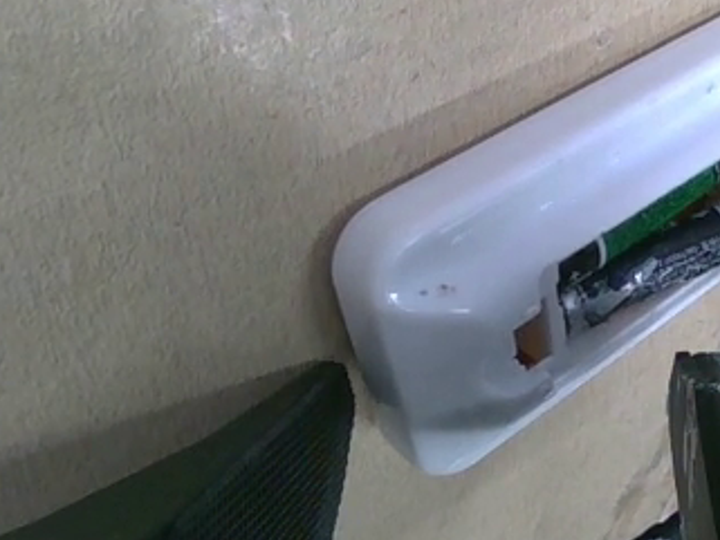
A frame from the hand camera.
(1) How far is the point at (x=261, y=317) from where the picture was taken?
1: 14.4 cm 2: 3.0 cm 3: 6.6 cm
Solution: 1: 14.4 cm
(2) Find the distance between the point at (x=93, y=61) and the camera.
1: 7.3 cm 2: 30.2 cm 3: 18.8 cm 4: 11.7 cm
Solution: 4: 11.7 cm
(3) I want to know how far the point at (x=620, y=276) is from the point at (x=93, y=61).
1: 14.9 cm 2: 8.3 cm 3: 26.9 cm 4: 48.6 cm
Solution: 2: 8.3 cm
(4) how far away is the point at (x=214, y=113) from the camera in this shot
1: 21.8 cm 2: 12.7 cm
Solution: 2: 12.7 cm
